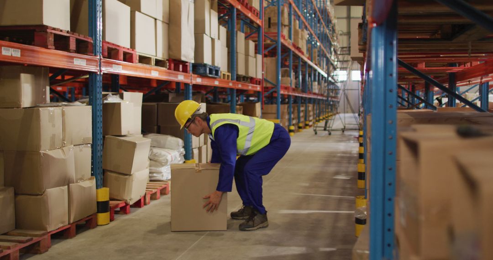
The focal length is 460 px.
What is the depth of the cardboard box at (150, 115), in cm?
716.4
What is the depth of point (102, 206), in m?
4.668
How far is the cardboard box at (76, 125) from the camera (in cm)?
431.6
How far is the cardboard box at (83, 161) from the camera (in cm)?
444.1
